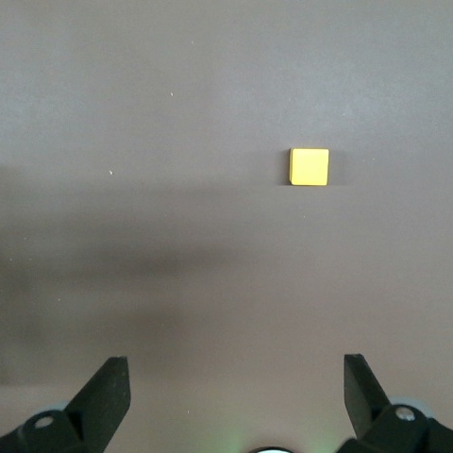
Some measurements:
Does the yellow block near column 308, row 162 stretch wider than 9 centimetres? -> no
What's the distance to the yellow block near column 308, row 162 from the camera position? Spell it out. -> fifty-one centimetres
